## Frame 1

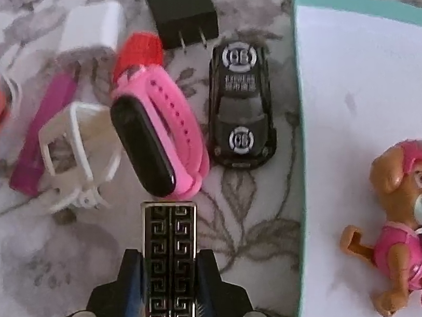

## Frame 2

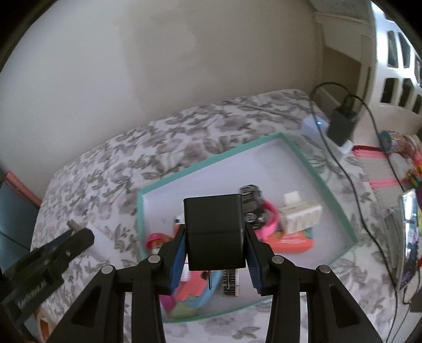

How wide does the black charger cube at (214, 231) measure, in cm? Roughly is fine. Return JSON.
{"estimate_cm": 4}
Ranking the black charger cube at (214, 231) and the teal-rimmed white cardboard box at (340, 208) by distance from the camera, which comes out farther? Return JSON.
{"estimate": "teal-rimmed white cardboard box"}
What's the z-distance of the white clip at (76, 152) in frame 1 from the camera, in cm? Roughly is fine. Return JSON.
{"estimate_cm": 13}
